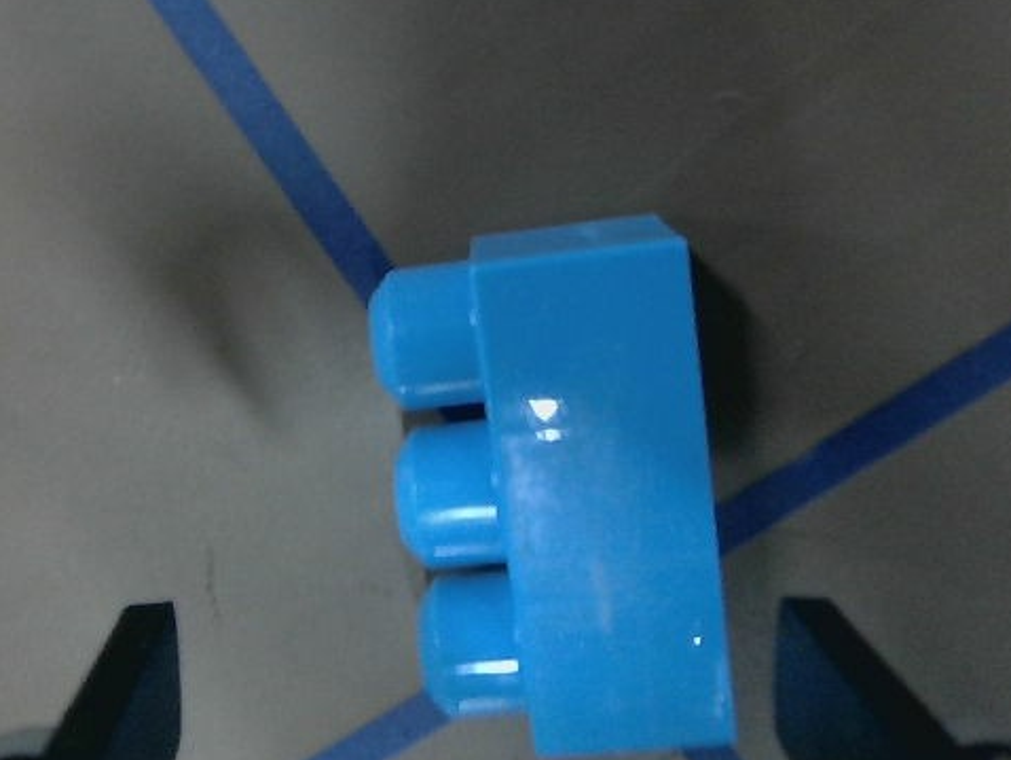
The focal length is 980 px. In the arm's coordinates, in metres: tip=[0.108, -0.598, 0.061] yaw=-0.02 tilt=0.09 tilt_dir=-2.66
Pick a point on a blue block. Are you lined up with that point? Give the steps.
Blue block: pixel (557, 513)
Going straight down, the gripper lands at: (482, 551)
Error right in the image: about 0.013 m
Error up in the image: about 0.009 m
Image right, in the arm's axes = (cos(yaw), sin(yaw)) = (cos(-0.02), sin(-0.02)) = (1.000, -0.020)
Image up, in the arm's axes = (-sin(yaw), cos(yaw)) = (0.020, 1.000)
Move = error right * image right + error up * image up = 0.013 * (1.000, -0.020) + 0.009 * (0.020, 1.000) = (0.013, 0.009) m
Target = tip + move = (0.108, -0.598) + (0.013, 0.009) = (0.121, -0.589) m
Length of the move = sqrt(0.013^2 + 0.009^2) = 0.016 m
Lined up (within 0.02 m)? 0.016 < 0.02, so yes
